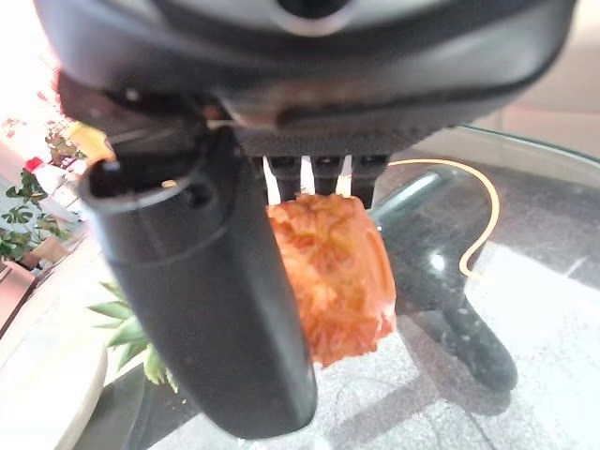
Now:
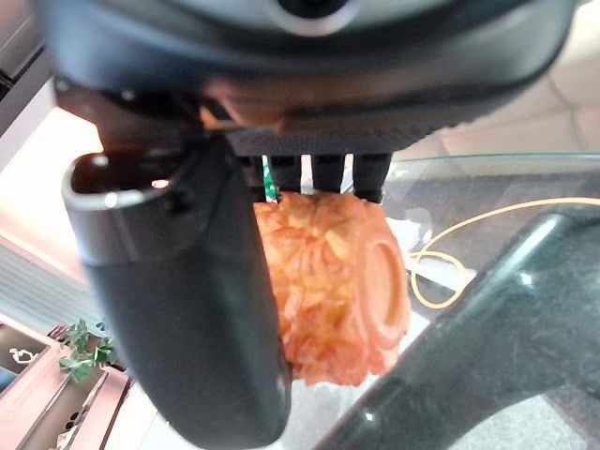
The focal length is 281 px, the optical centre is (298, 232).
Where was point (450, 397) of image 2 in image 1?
hidden
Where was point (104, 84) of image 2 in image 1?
on the gripper
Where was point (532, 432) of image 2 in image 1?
hidden
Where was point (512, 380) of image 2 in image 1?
hidden
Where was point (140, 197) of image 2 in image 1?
moved
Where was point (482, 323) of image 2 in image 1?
hidden
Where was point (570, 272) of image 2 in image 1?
[423, 215]
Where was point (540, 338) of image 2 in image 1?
hidden
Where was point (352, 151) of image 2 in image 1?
on the gripper
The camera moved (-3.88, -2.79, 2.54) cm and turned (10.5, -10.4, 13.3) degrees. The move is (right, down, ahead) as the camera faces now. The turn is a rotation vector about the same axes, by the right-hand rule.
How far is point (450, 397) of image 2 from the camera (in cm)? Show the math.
Same point in image 1: hidden, so can't triangulate
Depth by eye ≈ 20.1 cm
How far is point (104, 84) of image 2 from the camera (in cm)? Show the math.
Same point in image 1: it moves with the camera, so can't triangulate
Depth by eye ≈ 4.6 cm
